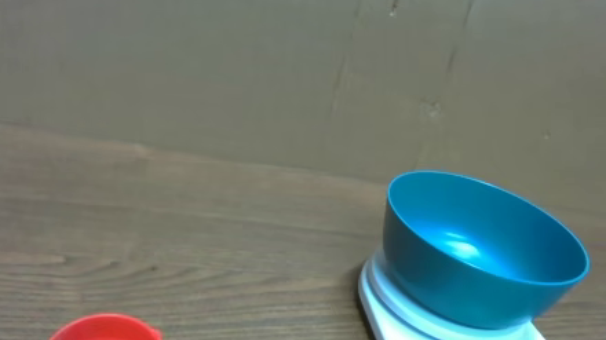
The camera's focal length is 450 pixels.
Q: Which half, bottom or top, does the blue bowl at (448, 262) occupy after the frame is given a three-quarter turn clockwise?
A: Top
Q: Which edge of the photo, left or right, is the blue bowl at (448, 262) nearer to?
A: Right
